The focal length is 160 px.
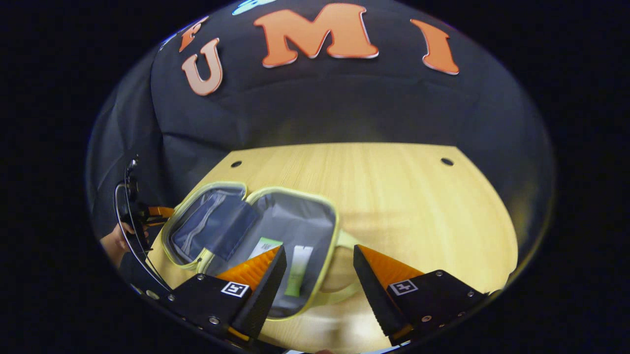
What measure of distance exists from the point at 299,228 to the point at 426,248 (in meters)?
0.27

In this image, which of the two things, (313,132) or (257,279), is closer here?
(257,279)

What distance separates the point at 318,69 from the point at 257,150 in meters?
0.45

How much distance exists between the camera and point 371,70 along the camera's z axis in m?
0.31

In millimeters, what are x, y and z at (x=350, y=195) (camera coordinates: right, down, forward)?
(85, 39, 382)

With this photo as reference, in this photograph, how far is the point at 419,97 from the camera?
33.3 centimetres

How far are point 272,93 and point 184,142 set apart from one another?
21.67 inches

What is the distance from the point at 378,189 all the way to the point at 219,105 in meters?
0.66

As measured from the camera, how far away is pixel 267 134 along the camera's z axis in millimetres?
572

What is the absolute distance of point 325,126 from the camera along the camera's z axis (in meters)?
0.51

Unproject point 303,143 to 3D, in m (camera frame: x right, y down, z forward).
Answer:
(-0.047, -0.168, 0.585)

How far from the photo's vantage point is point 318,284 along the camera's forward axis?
6.51 inches

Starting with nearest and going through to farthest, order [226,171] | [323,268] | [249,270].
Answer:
[249,270], [323,268], [226,171]

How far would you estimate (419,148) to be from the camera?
50.8 cm

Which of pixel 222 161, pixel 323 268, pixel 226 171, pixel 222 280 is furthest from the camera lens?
pixel 222 161

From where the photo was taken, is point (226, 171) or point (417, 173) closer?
point (417, 173)

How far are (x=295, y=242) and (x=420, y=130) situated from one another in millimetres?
540

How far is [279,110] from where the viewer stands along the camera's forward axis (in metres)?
0.48

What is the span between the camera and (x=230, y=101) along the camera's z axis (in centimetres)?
45.1

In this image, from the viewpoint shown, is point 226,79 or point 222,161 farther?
point 222,161

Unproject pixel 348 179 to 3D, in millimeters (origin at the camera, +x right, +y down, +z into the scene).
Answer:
(91, -8, 429)

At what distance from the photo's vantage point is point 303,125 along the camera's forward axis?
20.37 inches

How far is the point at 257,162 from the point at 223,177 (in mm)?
151
